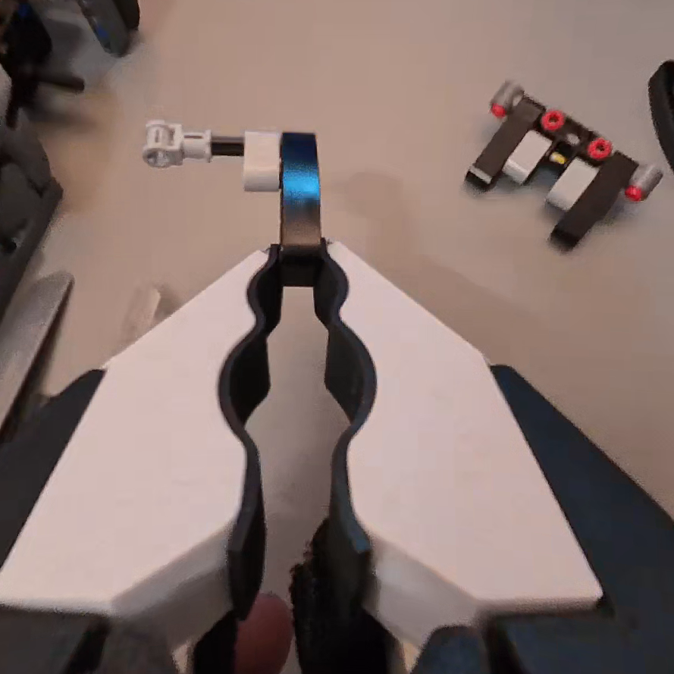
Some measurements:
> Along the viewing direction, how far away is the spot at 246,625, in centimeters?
Roughly 16.6cm from the viewpoint.
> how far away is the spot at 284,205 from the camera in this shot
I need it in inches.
Around 5.2in.
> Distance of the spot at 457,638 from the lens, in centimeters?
Depth: 6.1cm.
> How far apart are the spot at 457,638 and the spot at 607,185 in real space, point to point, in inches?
The distance is about 6.3in.
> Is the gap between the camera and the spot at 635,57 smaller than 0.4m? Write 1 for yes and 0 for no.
1
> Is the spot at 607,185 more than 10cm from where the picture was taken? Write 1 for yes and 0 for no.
1
